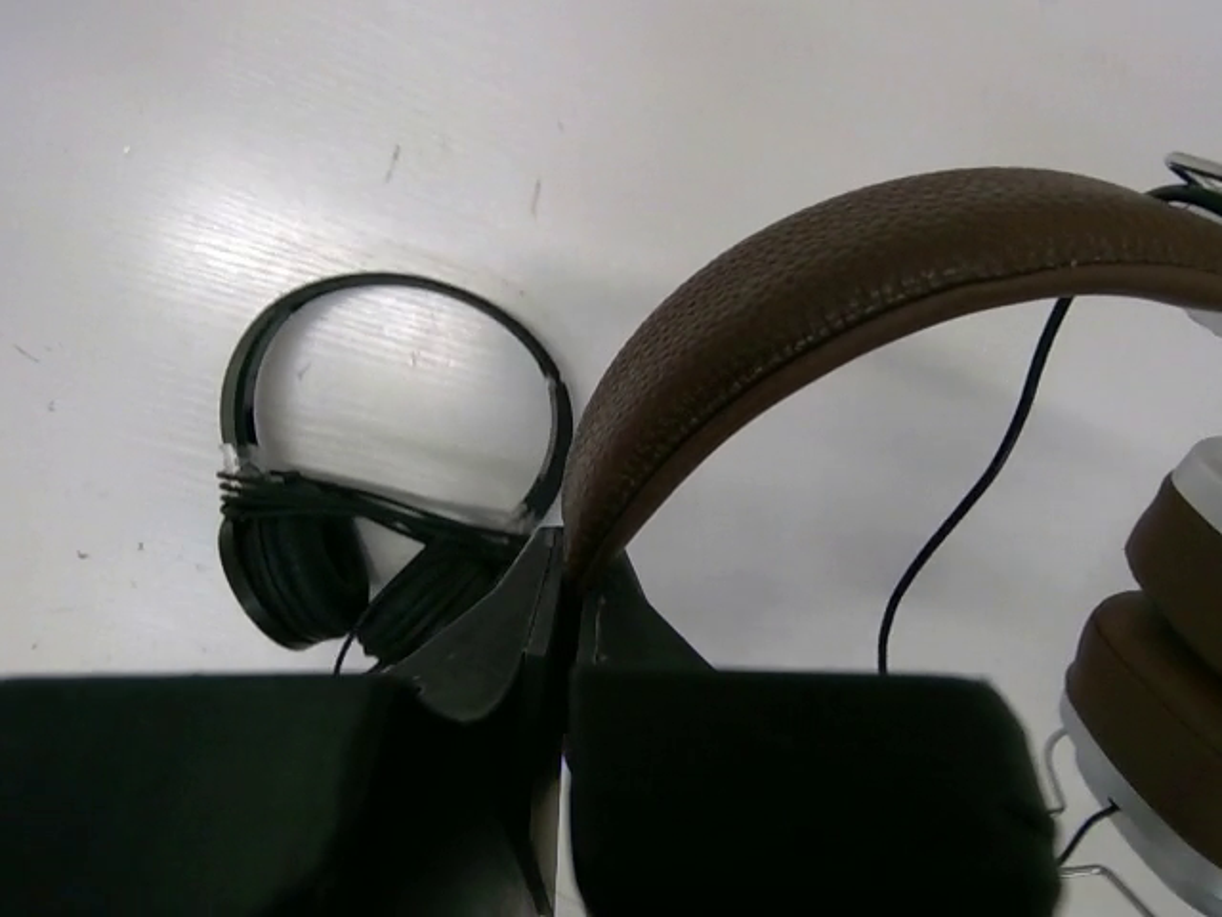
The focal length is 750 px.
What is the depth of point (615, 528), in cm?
10.8
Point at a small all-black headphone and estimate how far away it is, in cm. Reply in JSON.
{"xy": [291, 545], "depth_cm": 29.4}
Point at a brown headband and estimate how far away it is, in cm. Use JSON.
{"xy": [892, 258], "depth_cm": 9.1}
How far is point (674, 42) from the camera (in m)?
0.34
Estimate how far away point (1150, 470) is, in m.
0.40
